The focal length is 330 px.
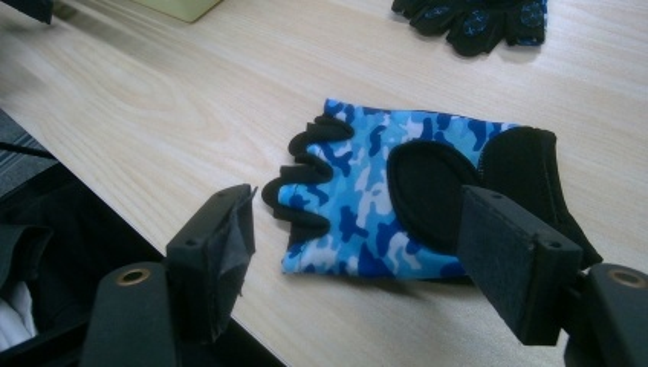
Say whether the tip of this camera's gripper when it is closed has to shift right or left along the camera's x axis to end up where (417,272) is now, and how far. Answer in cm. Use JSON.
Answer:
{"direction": "right", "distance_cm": 2.7}

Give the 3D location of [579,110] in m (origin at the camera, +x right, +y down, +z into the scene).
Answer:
(0.126, -0.036, 0.162)

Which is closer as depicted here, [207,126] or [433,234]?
[433,234]

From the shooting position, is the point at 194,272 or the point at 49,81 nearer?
the point at 194,272

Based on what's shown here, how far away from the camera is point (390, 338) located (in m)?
0.12

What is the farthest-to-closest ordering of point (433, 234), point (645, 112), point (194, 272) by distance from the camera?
point (645, 112), point (433, 234), point (194, 272)

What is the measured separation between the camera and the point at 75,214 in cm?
29.5

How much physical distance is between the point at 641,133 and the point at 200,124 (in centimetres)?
22.0

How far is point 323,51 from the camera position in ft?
0.68

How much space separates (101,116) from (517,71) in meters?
0.24

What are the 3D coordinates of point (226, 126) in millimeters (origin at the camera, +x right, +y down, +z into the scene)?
(-54, -32, 187)

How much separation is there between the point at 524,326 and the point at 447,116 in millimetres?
105

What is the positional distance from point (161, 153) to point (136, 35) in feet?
0.39

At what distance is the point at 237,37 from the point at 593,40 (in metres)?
0.21

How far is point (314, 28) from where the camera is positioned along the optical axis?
0.721 feet

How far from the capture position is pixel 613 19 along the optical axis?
19.0 centimetres

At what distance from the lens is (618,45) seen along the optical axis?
0.18m

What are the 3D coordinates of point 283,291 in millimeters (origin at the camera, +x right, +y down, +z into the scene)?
(-16, 45, 137)

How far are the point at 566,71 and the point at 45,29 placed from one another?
0.36m

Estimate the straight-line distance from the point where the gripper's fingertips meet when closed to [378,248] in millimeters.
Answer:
28

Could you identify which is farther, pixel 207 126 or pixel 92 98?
pixel 92 98

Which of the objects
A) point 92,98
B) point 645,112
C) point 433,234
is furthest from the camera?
point 92,98

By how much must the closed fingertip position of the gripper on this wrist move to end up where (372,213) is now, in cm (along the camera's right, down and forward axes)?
(1.1, 0.6, 2.3)

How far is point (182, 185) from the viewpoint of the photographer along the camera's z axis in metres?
0.17

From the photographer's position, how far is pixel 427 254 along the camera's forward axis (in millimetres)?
123

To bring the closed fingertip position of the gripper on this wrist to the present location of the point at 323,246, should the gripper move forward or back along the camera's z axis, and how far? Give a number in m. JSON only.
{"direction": "forward", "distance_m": 0.022}

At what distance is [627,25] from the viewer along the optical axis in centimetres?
18.7
